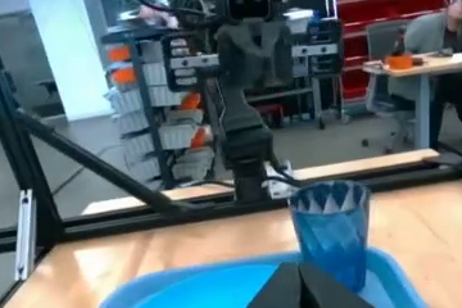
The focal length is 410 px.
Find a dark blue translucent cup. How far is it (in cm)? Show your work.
Location: (325, 220)
Edge pixels: (298, 236), (366, 236)
Apparent size = 366 - 298 = 68 px
True size ~ 7.0 cm
Distance from the camera = focal length * true size / apparent size = 410 * 7.0 / 68 = 42.2 cm
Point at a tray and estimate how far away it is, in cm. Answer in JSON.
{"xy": [137, 307], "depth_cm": 44.5}
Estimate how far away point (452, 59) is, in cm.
225.6
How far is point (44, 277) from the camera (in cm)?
61.1
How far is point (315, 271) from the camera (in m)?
0.098
